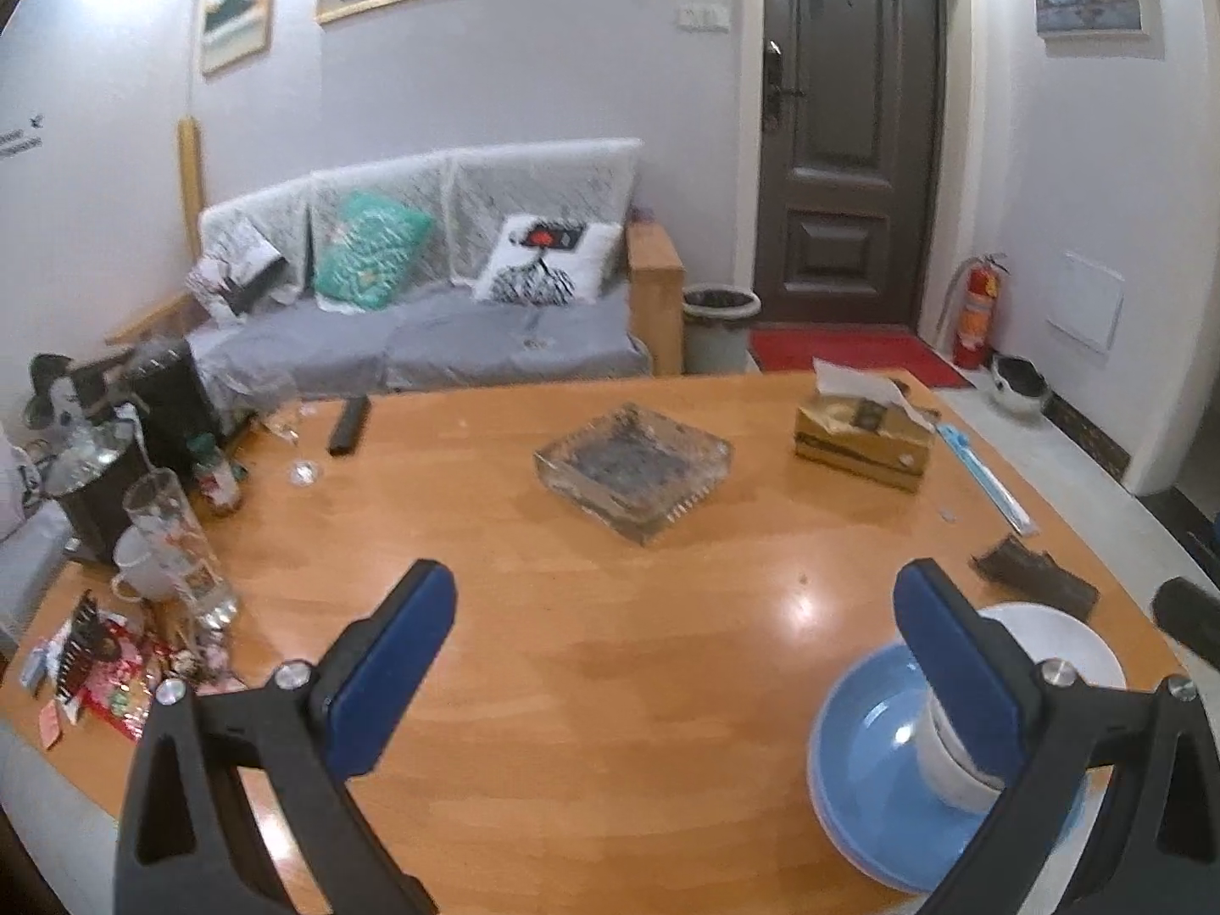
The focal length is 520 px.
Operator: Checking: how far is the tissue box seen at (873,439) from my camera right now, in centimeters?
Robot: About 53.7 cm
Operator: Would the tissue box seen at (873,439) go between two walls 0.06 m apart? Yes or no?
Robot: No
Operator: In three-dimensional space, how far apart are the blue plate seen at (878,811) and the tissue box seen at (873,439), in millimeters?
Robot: About 384 mm
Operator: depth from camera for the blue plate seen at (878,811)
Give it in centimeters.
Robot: About 23.3 cm
